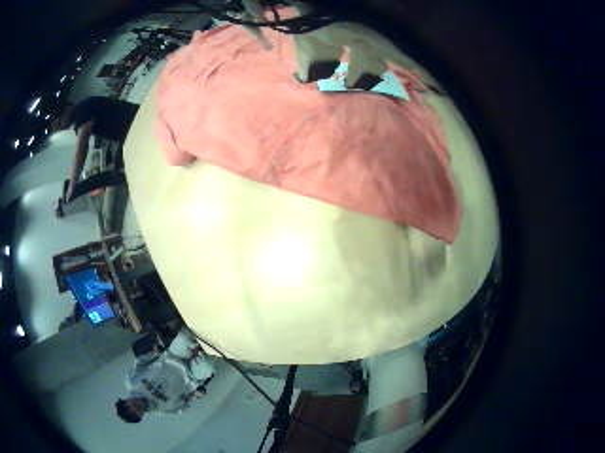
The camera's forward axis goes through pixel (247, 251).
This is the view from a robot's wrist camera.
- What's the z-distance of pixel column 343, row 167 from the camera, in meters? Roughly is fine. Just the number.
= 0.09
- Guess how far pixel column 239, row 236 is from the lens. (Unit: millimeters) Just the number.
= 174
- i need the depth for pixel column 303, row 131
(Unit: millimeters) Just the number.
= 97
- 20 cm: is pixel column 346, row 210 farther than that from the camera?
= no
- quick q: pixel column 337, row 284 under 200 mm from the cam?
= yes
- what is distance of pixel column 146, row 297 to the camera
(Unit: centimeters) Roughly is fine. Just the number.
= 167
